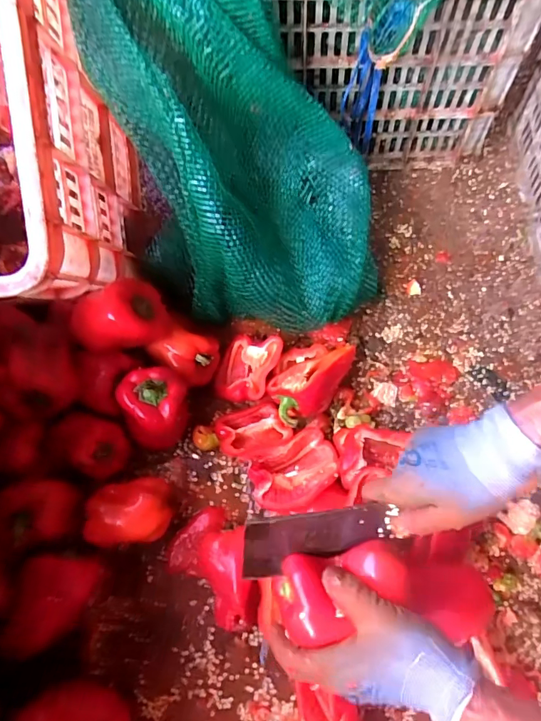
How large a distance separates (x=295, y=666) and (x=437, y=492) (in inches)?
6.69

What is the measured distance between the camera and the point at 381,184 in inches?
28.90

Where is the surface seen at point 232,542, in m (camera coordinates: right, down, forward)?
(-0.038, 0.193, 0.465)

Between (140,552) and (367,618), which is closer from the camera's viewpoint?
(367,618)

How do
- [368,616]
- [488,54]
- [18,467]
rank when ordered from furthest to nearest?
[488,54], [18,467], [368,616]

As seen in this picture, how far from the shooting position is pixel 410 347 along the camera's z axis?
0.625 m

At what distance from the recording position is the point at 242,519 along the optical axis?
0.534 metres

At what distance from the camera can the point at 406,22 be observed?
479mm

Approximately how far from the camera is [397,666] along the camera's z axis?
0.961ft

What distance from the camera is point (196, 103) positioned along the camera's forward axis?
0.534 meters

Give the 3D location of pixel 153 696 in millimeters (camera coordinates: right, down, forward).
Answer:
(-125, 363, 472)

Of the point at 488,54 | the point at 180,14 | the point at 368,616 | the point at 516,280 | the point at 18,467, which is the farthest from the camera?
the point at 516,280

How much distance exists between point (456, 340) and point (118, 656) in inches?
22.73

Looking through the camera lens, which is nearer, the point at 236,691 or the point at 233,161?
the point at 236,691

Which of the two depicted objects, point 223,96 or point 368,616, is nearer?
point 368,616

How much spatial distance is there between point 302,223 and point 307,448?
11.20 inches

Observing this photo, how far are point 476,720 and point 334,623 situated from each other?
4.31 inches

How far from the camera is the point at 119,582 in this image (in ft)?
1.705

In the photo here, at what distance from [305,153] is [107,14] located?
23.4cm

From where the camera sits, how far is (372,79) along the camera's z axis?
0.574 m

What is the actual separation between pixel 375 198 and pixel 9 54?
1.674 feet

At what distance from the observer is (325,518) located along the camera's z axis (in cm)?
34.5

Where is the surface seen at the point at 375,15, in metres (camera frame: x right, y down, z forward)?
(0.112, -0.359, 0.483)
